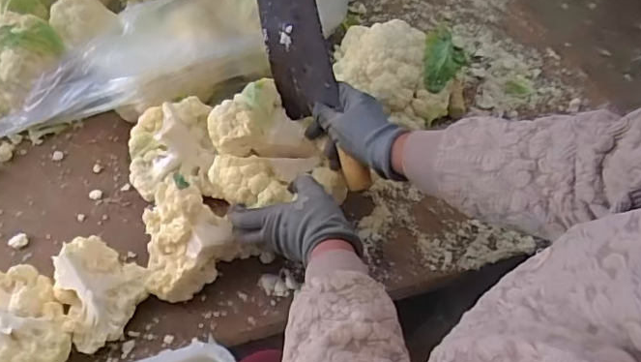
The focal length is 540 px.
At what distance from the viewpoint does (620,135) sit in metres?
0.401

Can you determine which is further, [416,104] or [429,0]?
[429,0]

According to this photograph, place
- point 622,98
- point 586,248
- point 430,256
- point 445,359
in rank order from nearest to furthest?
point 586,248 → point 445,359 → point 430,256 → point 622,98

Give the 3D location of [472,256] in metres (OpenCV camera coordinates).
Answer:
(0.180, 0.090, 0.645)

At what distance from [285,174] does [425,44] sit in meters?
0.262

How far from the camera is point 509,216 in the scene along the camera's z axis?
1.570 feet

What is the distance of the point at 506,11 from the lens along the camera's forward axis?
935mm

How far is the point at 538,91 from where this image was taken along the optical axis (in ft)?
2.653

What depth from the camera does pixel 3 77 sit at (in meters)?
0.766

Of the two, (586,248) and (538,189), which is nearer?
(586,248)

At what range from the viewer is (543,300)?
27.6 cm

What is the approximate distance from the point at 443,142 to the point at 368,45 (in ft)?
0.847

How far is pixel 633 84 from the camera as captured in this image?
1.207 meters

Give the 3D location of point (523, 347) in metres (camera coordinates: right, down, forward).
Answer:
(0.080, 0.066, 0.214)

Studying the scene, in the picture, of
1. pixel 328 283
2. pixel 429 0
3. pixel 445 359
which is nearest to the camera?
pixel 445 359

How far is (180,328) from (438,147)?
35.6 centimetres

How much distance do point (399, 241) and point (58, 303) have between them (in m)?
0.403

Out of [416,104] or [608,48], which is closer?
[416,104]

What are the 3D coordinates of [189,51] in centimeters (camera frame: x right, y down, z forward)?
(-18.2, -18.0, 75.8)

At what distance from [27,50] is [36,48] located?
1.2 cm

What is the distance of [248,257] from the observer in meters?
0.671

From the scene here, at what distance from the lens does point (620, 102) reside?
1.185 m

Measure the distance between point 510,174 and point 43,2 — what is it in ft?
2.607
